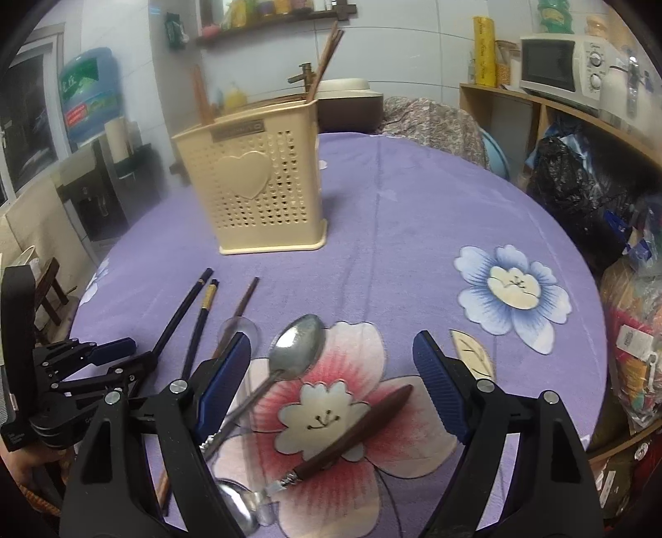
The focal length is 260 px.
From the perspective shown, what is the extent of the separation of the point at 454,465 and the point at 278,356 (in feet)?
0.475

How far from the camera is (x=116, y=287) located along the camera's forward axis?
0.875ft

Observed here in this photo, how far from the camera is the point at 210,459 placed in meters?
0.123

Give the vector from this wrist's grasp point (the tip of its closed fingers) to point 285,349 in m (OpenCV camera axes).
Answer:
(-0.034, 0.022, 0.042)

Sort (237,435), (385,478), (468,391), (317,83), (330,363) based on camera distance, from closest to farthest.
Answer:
(468,391), (385,478), (237,435), (330,363), (317,83)

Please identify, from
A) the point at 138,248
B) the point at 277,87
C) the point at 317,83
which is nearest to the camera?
the point at 317,83

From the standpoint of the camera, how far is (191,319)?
0.221 m

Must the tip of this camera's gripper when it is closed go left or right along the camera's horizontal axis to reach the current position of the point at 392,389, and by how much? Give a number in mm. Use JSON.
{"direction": "right", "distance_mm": 41}

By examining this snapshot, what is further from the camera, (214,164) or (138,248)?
(138,248)

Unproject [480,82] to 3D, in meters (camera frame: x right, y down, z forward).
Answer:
(0.642, -0.800, 0.739)

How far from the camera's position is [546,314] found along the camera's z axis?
0.581 feet

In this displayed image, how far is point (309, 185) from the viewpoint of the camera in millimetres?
233

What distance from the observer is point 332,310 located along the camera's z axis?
218 mm

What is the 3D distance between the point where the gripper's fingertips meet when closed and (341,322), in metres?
0.079

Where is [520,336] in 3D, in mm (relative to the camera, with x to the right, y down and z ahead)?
(162, 60, 169)

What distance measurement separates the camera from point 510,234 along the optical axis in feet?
0.880

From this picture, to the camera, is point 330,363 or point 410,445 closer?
point 410,445

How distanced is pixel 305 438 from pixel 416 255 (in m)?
0.203

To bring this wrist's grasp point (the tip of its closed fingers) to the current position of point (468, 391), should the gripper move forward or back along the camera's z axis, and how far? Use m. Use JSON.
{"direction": "back", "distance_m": 0.060}

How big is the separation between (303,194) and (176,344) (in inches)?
7.45

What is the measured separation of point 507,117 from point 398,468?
1.359 m

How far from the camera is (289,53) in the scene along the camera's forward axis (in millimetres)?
871

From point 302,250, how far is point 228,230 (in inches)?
3.54

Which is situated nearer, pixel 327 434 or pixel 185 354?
pixel 327 434

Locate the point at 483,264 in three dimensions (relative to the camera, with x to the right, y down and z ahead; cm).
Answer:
(16.2, -0.3, 23.7)

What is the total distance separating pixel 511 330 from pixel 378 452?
0.486 feet

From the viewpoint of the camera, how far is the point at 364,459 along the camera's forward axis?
0.124 meters
